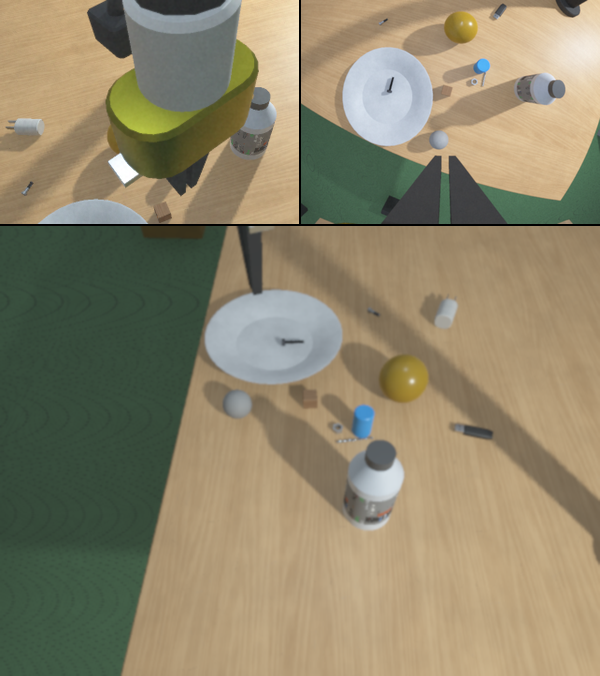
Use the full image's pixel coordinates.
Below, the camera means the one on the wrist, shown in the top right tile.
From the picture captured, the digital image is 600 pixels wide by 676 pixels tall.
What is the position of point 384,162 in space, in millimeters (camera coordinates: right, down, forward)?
(-604, 467, 1328)

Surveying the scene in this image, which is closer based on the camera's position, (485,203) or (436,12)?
(485,203)

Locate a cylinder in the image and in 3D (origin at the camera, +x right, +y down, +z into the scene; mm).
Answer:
(481, 66), at (58, -85, 284)

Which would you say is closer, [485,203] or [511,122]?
[485,203]

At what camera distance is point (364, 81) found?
1.035ft

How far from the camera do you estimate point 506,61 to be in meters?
0.324

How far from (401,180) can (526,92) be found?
4.645 ft

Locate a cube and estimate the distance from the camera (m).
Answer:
(446,90), 0.310 m

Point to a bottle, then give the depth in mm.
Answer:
(539,88), 239 mm

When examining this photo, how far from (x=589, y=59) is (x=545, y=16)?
0.629 ft

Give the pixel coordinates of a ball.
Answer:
(438, 139)

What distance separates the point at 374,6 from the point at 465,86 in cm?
30.1

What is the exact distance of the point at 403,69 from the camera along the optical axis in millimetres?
312

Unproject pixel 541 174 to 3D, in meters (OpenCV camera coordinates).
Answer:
(0.254, 0.172, 0.365)

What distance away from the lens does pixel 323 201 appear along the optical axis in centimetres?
139.7

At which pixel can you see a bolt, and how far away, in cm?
(390, 87), 31.3 cm

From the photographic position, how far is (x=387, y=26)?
1.002 feet

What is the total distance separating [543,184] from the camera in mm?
370

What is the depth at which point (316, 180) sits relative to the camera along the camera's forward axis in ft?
4.430

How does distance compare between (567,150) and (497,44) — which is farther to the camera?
(567,150)

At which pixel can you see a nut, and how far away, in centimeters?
(476, 80), 32.1 centimeters

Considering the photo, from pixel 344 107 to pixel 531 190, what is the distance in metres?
0.527

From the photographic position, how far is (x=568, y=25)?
0.313 metres
